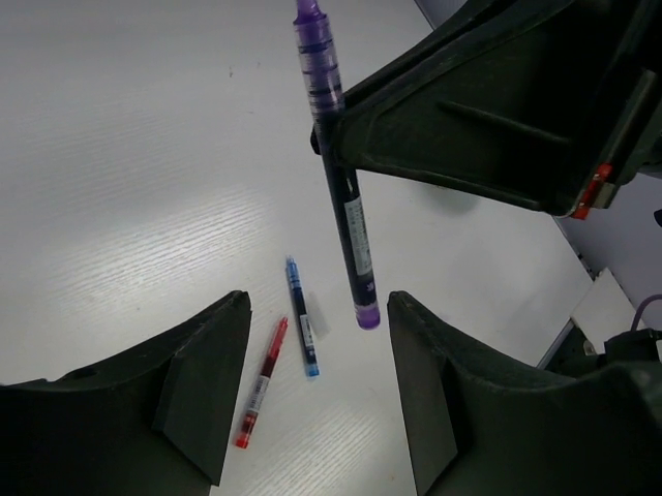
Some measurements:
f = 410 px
Of the spot at pixel <495, 222> and the spot at pixel <229, 120>, the one farther from the camera is the spot at pixel <495, 222>.
The z-distance from the camera to the spot at pixel <352, 465> is 36.6 cm.
The straight-line distance between the spot at pixel <352, 465> and the spot at pixel <279, 89> is 41.6 cm.
